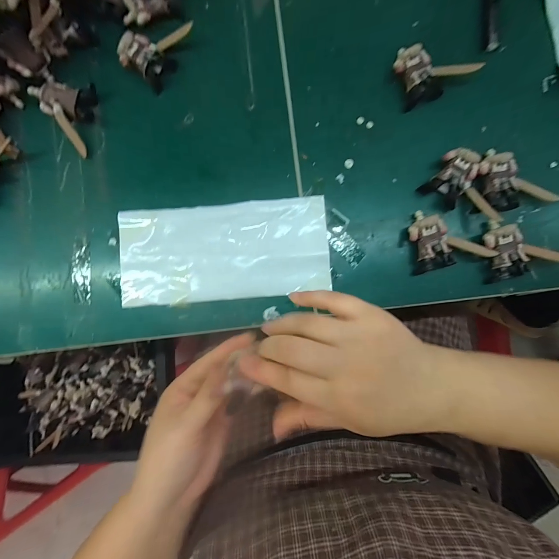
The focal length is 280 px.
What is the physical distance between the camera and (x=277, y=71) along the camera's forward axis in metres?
0.298

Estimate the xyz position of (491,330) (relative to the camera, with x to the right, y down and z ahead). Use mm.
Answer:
(600, 144, 786)

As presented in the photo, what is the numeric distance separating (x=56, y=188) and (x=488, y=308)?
964 millimetres

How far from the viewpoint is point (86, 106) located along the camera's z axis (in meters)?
0.291

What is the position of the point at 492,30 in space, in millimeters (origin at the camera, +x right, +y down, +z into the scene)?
(221, -258, 288)

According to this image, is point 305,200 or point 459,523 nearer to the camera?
point 459,523

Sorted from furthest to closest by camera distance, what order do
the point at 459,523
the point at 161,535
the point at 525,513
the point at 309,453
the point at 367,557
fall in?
the point at 525,513 > the point at 309,453 > the point at 161,535 > the point at 459,523 > the point at 367,557

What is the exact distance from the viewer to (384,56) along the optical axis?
0.296m

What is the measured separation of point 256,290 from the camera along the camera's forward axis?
0.288 m

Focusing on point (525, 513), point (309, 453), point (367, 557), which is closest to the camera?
point (367, 557)

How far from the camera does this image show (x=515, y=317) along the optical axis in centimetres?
72.9

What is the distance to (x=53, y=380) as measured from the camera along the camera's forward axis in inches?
18.09

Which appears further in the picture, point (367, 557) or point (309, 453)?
point (309, 453)

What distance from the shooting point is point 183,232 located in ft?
0.935

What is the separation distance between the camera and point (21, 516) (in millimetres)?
637

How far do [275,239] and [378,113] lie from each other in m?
0.172

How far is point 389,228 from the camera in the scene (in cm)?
28.6

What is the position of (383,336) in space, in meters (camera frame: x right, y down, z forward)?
(0.071, 0.039, 0.189)

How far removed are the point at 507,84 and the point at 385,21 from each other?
0.146m

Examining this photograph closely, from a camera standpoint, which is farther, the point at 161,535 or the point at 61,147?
the point at 61,147

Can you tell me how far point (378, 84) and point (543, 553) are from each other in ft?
1.329

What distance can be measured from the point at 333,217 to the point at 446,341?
25.8 centimetres

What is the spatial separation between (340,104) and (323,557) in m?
0.383
